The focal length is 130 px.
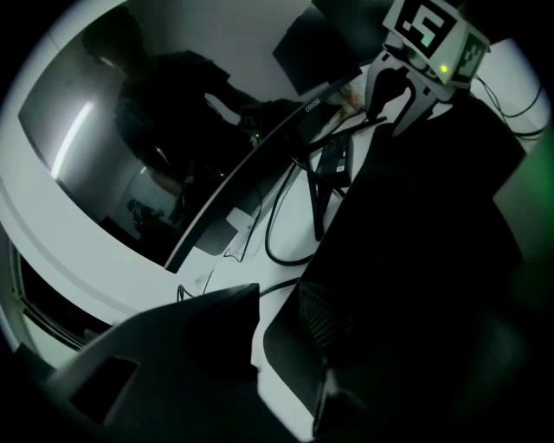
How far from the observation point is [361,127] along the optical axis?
0.229m

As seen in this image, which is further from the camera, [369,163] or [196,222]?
[369,163]

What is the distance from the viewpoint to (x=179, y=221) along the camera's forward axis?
0.122m

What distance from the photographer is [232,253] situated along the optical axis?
265mm

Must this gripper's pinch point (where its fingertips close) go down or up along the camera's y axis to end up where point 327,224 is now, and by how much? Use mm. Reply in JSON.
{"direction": "up", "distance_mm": 49}

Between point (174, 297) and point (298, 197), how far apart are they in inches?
18.36

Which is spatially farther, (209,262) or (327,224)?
(209,262)

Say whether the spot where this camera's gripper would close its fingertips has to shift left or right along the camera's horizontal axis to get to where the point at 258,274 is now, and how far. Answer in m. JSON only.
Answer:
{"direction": "left", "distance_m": 0.038}

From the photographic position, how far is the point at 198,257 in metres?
0.329

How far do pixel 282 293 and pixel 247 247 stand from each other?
12.0 centimetres

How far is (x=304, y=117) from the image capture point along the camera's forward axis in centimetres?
16.4

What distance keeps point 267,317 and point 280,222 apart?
0.147 m

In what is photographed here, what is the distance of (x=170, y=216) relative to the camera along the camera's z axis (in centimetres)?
11.5

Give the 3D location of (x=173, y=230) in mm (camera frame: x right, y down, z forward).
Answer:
(-114, 10, 121)

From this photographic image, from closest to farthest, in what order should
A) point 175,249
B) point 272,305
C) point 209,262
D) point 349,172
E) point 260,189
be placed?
point 175,249 < point 272,305 < point 349,172 < point 260,189 < point 209,262

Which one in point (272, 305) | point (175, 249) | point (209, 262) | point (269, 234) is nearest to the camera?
point (175, 249)

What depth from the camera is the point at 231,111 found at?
11.5 centimetres

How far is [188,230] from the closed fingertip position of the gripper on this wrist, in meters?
0.117

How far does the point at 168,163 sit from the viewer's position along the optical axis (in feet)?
0.329

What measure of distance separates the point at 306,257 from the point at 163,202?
0.176m

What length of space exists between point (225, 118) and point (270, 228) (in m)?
0.178

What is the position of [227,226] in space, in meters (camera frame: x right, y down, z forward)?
(-0.102, 0.011, 0.254)

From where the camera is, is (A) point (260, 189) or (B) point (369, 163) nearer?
(B) point (369, 163)

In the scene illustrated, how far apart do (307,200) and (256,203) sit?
0.117 m

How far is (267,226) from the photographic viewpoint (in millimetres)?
245

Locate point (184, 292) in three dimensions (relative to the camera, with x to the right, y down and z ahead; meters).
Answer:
(-0.260, 0.202, 0.293)

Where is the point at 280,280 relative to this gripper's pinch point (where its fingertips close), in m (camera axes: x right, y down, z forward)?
(-0.004, 0.027, 0.056)
